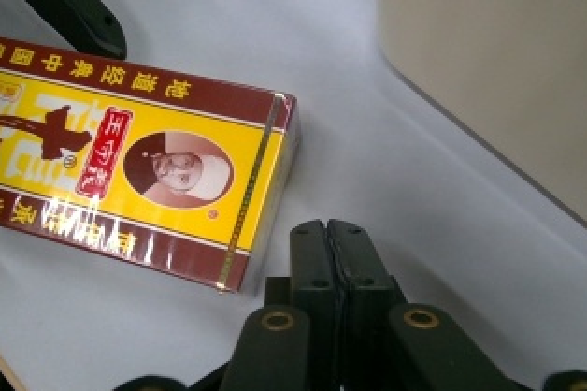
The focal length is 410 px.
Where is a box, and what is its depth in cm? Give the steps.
Pixel: (118, 158)
Edges: (68, 243), (120, 61)
Apparent span = √((120 − 68)² + (243 − 61)²) = 189 px
Physical span ≈ 5.7 cm
Depth = focal length × physical span / apparent span = 410 × 5.7 / 189 = 12.4 cm
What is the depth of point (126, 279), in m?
0.137
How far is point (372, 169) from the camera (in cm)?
13.7
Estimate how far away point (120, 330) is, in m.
0.134
